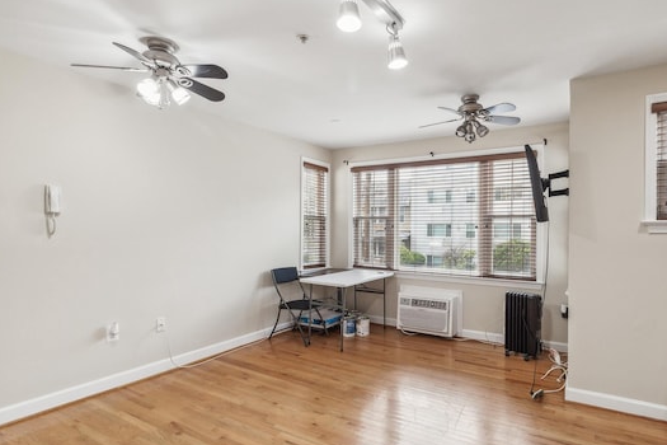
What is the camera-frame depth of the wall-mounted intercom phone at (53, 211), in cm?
268.9
